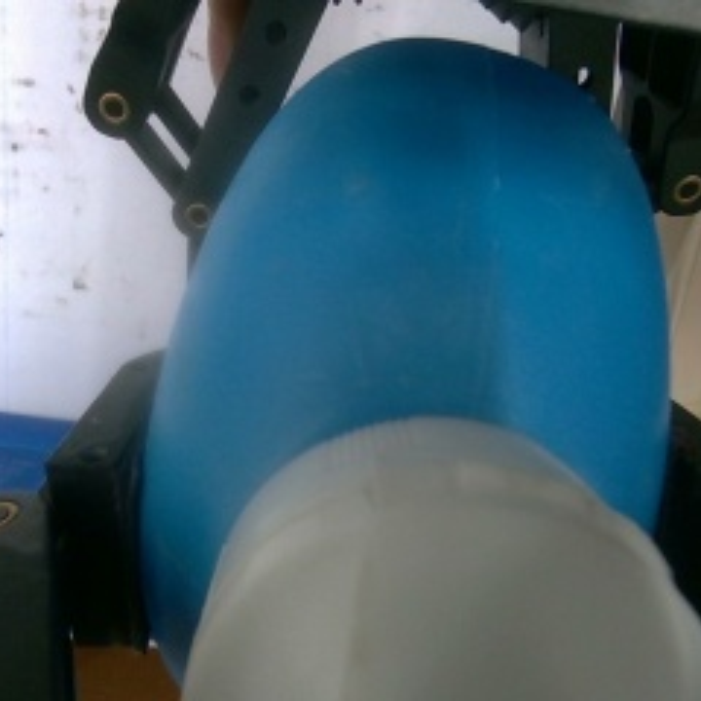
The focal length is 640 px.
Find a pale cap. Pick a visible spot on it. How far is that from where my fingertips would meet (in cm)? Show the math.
Where the fingertips would meet: pixel (357, 393), depth ≈ 11.4 cm
Pale cap: pixel (445, 573), depth ≈ 5.2 cm
Ahead = object depth - fingertip depth = 5.2 - 11.4 = -6.2 cm
Right of the fingertips ≈ 0.2 cm
Down from the fingertips ≈ 1.1 cm
Distance = sqrt(ahead^2 + right^2 + down^2) = sqrt((-6.2)^2 + 0.2^2 + 1.1^2) = 6.3 cm
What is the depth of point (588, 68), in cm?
13.0
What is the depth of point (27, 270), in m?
0.343
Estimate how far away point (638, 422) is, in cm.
7.6
